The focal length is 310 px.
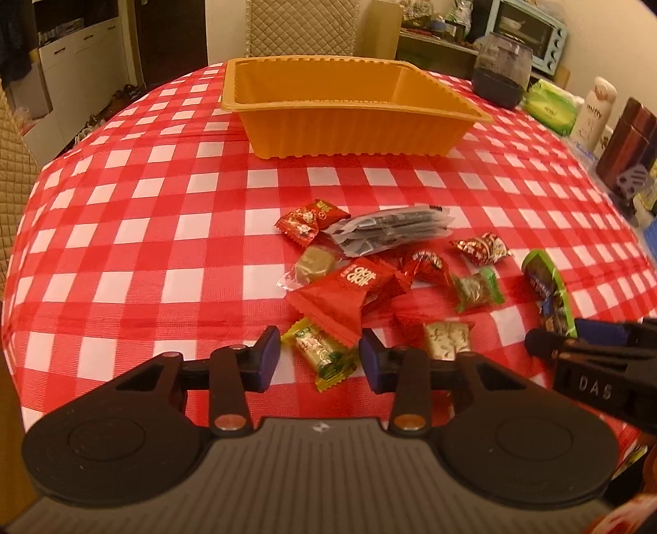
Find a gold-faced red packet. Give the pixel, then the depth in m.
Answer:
(446, 339), 0.147 m

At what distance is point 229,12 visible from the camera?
989 millimetres

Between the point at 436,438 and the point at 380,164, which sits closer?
the point at 436,438

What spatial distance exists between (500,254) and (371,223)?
11.7cm

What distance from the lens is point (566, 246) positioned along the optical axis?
0.822 ft

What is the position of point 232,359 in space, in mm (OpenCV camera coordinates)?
(-28, 31, 91)

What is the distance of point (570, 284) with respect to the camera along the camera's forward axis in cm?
21.7

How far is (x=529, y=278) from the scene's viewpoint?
19.6 centimetres

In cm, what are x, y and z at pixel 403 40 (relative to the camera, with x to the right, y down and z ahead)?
(39.6, -104.9, 115.3)

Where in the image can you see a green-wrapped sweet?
[476,289]

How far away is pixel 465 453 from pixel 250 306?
0.509 feet

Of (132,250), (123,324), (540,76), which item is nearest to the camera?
(123,324)

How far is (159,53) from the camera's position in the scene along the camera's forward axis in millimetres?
2234

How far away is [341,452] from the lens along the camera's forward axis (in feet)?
0.168

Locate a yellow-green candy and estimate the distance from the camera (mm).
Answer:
(325, 357), 155 mm

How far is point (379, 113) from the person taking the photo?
249mm

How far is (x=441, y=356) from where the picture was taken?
13.8 centimetres

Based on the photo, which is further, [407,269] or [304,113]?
[304,113]

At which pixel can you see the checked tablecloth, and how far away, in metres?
(164,213), 0.231 metres

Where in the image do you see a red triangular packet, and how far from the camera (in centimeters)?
[335, 306], 16.1 centimeters

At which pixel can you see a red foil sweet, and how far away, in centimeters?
(425, 266), 19.8 centimeters

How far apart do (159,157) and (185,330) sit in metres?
0.207

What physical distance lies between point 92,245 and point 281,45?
1.120m
